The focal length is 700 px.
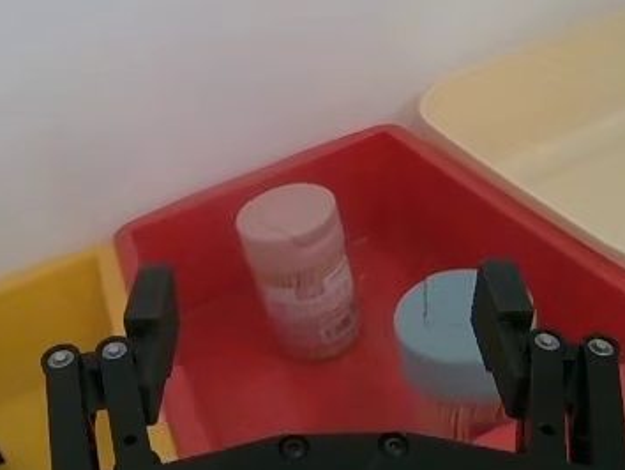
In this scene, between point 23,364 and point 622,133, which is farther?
point 622,133

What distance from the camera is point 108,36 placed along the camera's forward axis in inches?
13.87

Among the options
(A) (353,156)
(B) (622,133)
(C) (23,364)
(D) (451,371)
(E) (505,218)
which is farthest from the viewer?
(B) (622,133)

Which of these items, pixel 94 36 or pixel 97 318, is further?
pixel 97 318

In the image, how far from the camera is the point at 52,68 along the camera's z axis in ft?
1.130

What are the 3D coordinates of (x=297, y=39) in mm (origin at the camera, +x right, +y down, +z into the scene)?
(-9, -114, 405)

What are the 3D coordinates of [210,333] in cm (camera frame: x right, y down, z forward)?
(-6.0, 5.7, 41.0)

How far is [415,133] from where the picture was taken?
1.557ft

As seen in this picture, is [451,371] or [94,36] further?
[94,36]

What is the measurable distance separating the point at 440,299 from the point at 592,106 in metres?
0.319

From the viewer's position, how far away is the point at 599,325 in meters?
0.295

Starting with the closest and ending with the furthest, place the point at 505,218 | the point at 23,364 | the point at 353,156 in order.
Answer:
the point at 505,218, the point at 23,364, the point at 353,156

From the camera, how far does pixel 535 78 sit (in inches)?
19.30

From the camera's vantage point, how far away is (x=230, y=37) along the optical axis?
38.5 cm

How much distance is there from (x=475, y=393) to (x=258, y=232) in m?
0.141

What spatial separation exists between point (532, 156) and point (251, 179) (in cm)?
21.2

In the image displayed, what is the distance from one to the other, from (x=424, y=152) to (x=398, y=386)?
13.8 centimetres

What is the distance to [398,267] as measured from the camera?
17.19 inches

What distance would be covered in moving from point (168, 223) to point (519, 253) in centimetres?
19.5

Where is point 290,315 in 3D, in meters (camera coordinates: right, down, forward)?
(-0.011, 0.041, 0.360)

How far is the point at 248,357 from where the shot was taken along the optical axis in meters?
0.390

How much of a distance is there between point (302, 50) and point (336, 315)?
15.9 cm

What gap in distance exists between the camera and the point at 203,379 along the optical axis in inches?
15.04
